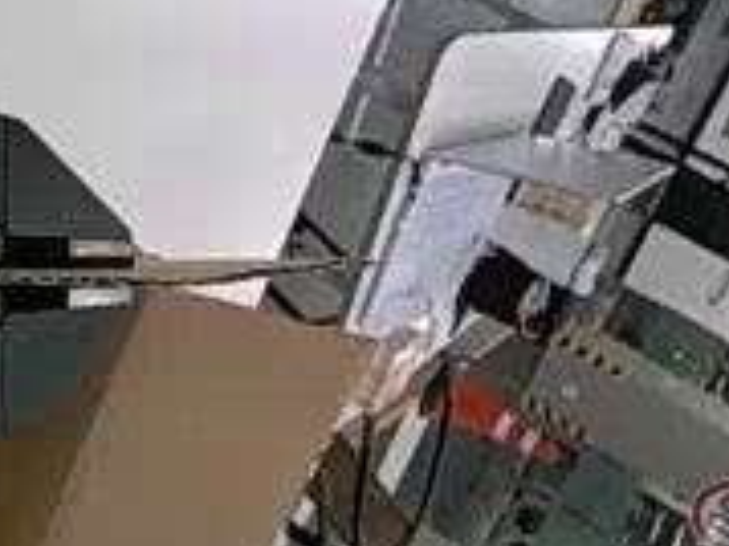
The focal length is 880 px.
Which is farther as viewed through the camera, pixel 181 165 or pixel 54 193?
pixel 181 165

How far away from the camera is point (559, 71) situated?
51.65 inches

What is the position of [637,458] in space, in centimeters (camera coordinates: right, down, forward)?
(258.5, 176.3, 808.5)

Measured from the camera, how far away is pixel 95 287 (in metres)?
0.179

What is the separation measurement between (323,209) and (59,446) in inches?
96.03

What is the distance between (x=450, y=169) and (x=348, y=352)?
0.900 m

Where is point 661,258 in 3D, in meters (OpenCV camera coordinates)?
(3.607, -0.171, 10.329)

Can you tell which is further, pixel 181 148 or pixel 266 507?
pixel 181 148

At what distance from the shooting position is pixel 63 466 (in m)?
0.212

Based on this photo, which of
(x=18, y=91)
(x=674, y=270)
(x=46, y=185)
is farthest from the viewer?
(x=674, y=270)

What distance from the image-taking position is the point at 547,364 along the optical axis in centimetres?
837.2

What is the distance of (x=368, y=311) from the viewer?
1116 millimetres

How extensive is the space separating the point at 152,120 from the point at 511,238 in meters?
1.077

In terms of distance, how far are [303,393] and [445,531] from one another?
11.111 metres

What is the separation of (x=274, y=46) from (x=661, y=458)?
8237mm

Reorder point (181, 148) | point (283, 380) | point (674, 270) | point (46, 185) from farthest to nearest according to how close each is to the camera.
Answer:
point (674, 270)
point (181, 148)
point (283, 380)
point (46, 185)

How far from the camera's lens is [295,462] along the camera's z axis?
0.758 ft

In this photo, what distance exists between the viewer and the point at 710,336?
10.187 m

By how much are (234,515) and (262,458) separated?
0.060 ft

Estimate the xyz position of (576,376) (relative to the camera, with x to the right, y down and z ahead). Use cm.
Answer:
(202.9, 99.6, 824.4)

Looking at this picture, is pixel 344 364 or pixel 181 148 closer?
pixel 344 364

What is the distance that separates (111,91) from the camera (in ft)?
1.259

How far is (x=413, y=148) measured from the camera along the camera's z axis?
996 mm
